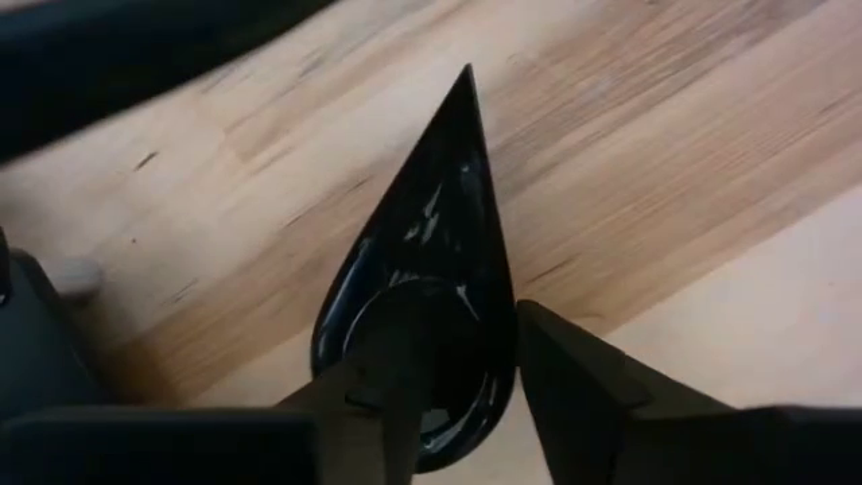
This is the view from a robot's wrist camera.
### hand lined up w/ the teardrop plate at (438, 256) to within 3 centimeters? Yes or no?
yes

